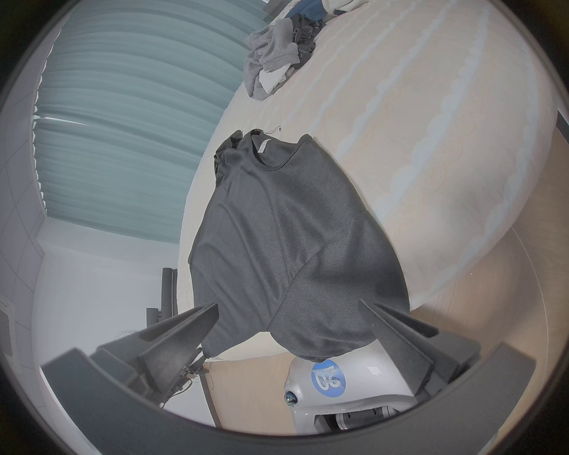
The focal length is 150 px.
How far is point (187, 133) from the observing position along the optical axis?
123.3 cm

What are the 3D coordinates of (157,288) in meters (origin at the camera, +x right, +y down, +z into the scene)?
(-1.865, 0.898, 1.779)

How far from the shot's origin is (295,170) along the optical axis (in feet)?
0.623

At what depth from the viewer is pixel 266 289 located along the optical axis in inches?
7.49

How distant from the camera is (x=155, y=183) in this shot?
4.813 ft

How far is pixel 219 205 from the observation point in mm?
398

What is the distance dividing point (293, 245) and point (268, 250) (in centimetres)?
5.0

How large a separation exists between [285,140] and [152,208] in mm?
2296

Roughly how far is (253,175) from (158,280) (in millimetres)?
2570

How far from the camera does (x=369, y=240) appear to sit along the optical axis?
0.110 metres

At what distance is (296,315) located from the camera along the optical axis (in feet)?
0.481

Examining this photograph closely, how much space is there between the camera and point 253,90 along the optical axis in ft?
1.256

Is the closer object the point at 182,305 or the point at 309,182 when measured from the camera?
the point at 309,182

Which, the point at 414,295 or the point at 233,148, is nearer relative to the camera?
the point at 414,295

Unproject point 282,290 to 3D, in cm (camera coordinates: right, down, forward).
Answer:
(-0.2, 7.2, 17.0)

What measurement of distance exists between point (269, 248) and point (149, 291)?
2580 millimetres

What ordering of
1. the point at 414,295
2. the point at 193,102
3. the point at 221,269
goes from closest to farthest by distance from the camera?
the point at 414,295 → the point at 221,269 → the point at 193,102

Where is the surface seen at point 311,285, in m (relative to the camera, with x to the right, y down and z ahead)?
(0.026, 0.055, 0.138)

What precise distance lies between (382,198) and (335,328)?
0.118 meters

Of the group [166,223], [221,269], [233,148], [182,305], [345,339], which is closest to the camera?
[345,339]

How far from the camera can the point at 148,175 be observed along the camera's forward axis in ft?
4.441

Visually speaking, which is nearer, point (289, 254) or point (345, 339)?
point (345, 339)

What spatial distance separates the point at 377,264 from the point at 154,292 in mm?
2699
